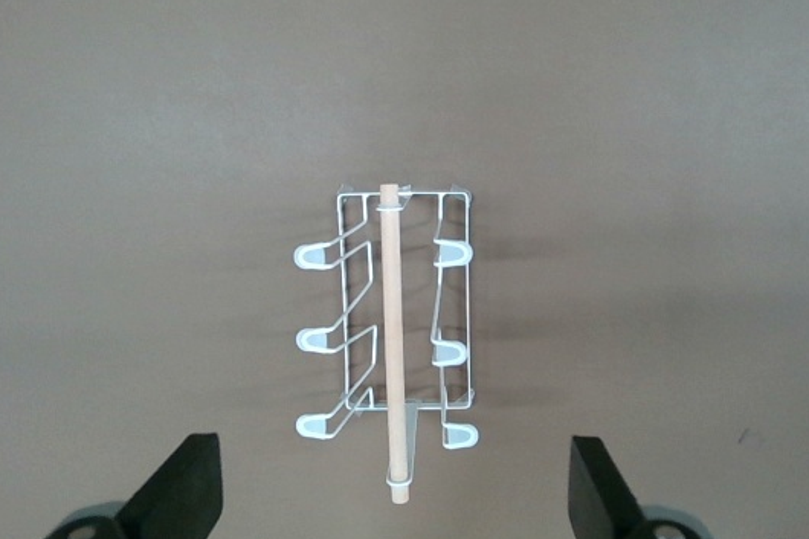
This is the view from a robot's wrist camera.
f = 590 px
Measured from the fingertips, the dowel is twenty-nine centimetres away.
